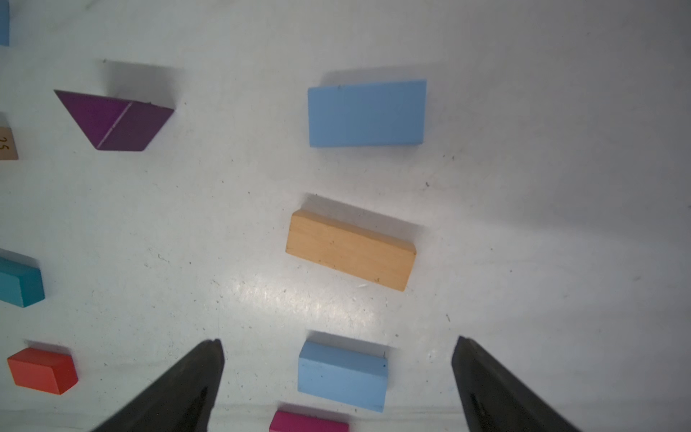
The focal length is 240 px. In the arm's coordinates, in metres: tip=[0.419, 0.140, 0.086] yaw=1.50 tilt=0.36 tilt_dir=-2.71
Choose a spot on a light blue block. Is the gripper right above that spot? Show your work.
Light blue block: pixel (363, 114)
Where the gripper would land: (359, 280)
Offset right in the image ≈ 0.002 m
Offset up in the image ≈ 0.093 m
Image right, in the arm's axes = (cos(yaw), sin(yaw)) = (cos(1.50), sin(1.50)) = (0.071, 0.997)
Image up, in the arm's axes = (-sin(yaw), cos(yaw)) = (-0.997, 0.071)
Move = offset right · image right + offset up · image up = 0.002 · (0.071, 0.997) + 0.093 · (-0.997, 0.071) = (-0.093, 0.009) m
Goal = tip + move = (0.419, 0.140) + (-0.093, 0.009) = (0.326, 0.149) m
Length of the move = √((-0.093)² + 0.009²) = 0.093 m
Lined up (within 0.02 m)? 0.093 ≥ 0.02, so no
